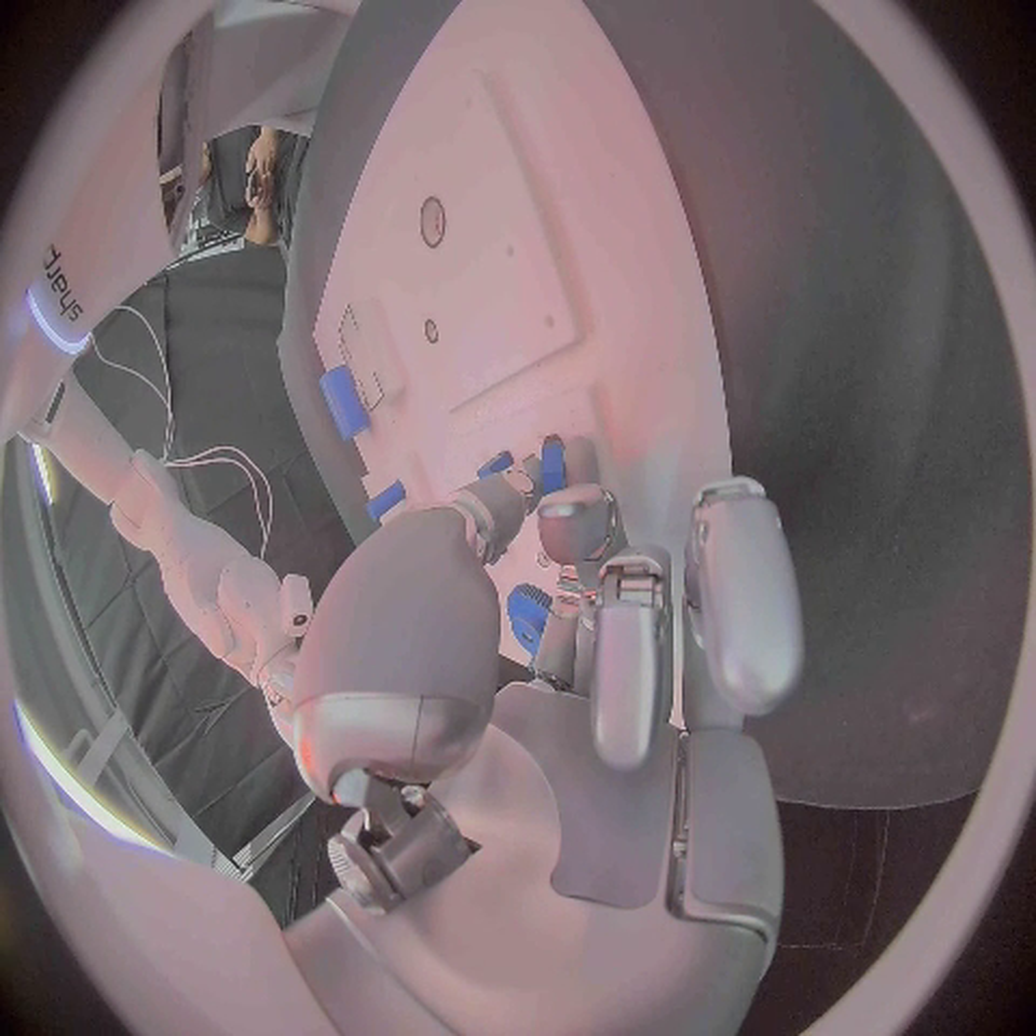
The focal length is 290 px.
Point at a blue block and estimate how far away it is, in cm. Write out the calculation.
Position in the image: (346, 409)
Edge pixels: (331, 369), (357, 433)
Apparent span = √((357 - 331)² + (433 - 369)²) = 69 px
True span ≈ 6.3 cm
Distance from the camera = focal length · true span / apparent span = 290 · 6.3 / 69 = 26.5 cm
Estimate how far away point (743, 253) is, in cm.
6.9
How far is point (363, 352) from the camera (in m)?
0.200
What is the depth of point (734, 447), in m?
0.100
